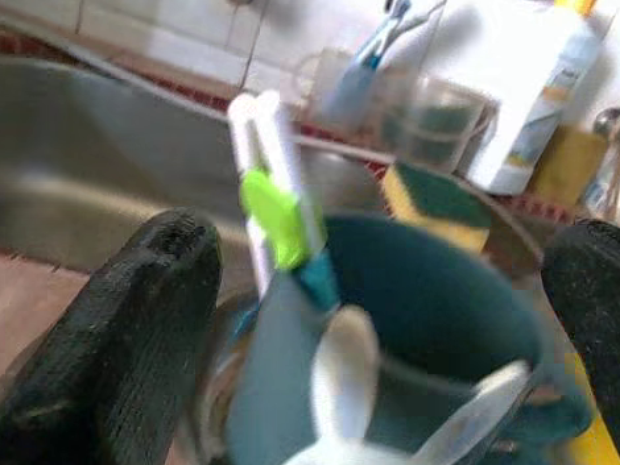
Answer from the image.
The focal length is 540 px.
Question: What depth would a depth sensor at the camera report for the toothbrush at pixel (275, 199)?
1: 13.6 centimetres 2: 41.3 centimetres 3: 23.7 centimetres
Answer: 1

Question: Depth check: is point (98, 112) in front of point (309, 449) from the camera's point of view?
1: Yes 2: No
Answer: 2

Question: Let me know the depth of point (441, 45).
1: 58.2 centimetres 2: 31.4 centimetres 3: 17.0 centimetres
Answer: 1

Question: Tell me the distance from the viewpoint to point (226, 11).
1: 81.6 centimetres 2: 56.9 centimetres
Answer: 2

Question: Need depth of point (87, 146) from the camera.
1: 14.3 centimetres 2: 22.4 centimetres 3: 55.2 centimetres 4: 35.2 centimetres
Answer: 3

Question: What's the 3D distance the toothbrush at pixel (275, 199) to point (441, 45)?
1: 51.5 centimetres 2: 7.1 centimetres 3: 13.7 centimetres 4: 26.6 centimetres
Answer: 1

